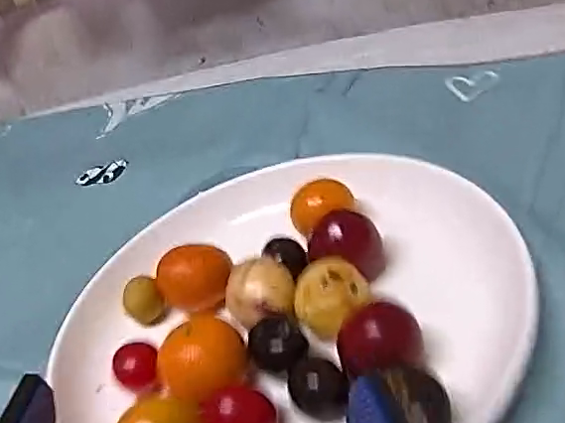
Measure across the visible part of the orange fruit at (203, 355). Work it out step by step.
Physical size ≈ 4.4 cm
Edges: (160, 377), (241, 336)
Size in pixels = √((241 - 160)² + (377 - 336)²) = 91 px
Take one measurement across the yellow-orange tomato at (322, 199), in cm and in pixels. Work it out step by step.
Physical size ≈ 3.7 cm
Edges: (292, 220), (344, 185)
Size in pixels = √((344 - 292)² + (220 - 185)²) = 63 px
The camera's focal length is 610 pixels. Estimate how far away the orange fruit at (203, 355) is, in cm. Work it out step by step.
Depth = focal length × physical size / size in pixels = 610 × 4.4 / 91 = 29.5 cm
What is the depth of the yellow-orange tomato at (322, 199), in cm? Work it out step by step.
Depth = focal length × physical size / size in pixels = 610 × 3.7 / 63 = 35.8 cm
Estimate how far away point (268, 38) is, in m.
1.093
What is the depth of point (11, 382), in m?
0.376
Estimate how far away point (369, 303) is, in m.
0.263
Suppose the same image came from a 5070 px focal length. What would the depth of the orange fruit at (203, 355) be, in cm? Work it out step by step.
Depth = focal length × physical size / size in pixels = 5070 × 4.4 / 91 = 245.1 cm
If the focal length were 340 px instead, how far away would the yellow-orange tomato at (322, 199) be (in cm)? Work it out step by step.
Depth = focal length × physical size / size in pixels = 340 × 3.7 / 63 = 20.0 cm
